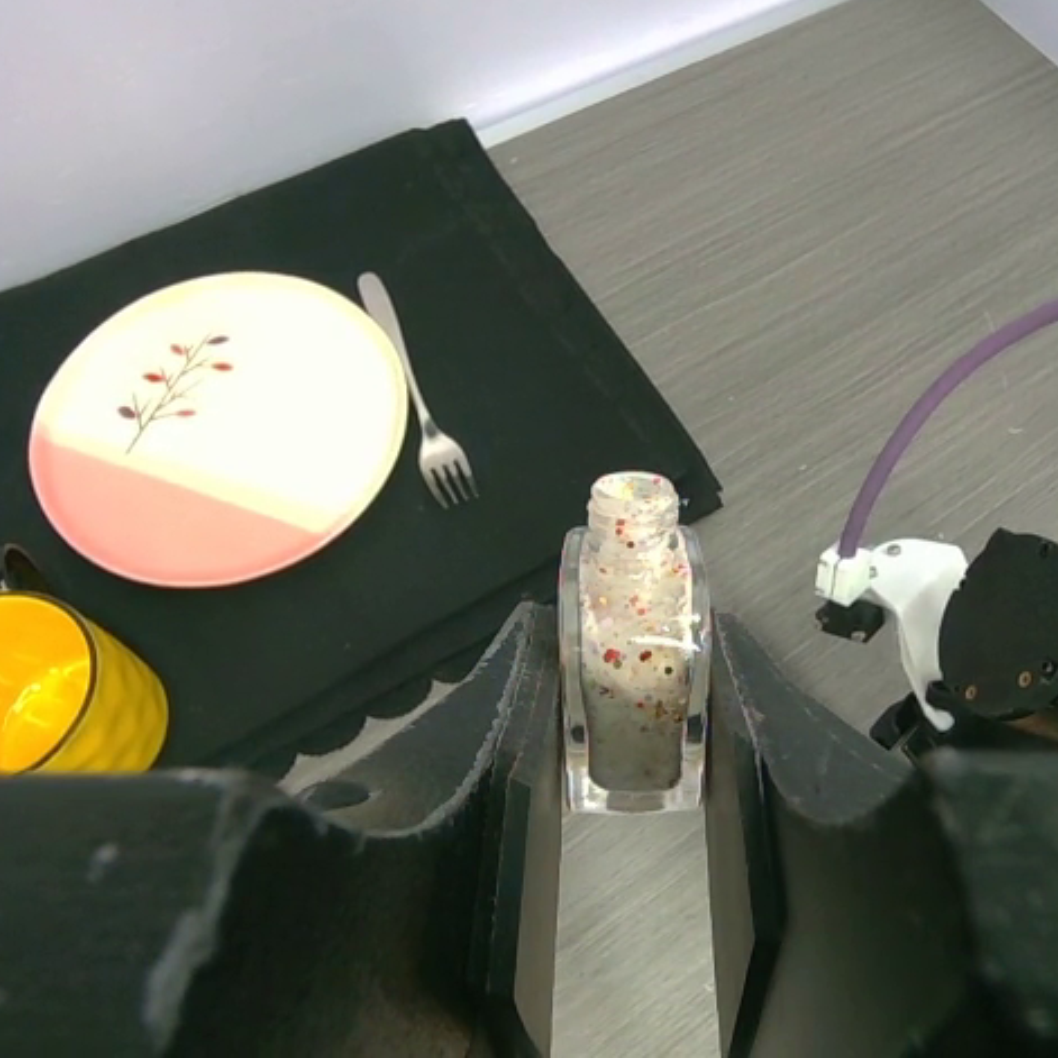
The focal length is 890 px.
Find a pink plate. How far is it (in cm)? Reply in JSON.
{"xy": [219, 430], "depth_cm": 50.8}
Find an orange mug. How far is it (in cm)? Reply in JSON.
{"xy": [39, 692], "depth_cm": 42.9}
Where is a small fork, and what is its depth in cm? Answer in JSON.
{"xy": [443, 463], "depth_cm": 50.9}
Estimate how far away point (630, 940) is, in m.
0.42
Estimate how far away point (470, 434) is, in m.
0.52
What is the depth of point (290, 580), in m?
0.47
